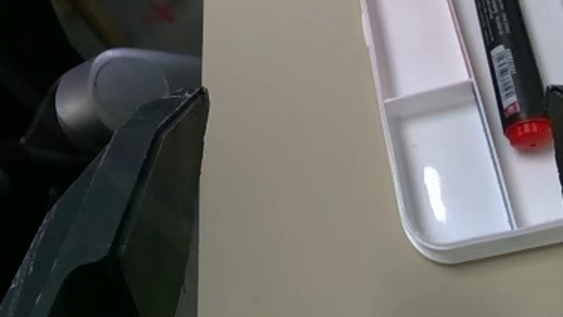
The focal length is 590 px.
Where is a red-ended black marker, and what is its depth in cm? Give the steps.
Position in the image: (517, 85)
Edges: (482, 27), (521, 18)
Span in pixels = sqrt((521 - 482)^2 + (27 - 18)^2) = 40 px
Physical span: about 1.6 cm
Distance from the camera = focal length * physical span / span in pixels = 590 * 1.6 / 40 = 23.6 cm
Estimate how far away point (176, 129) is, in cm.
10.1
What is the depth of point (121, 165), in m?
0.089
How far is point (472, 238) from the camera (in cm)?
20.1
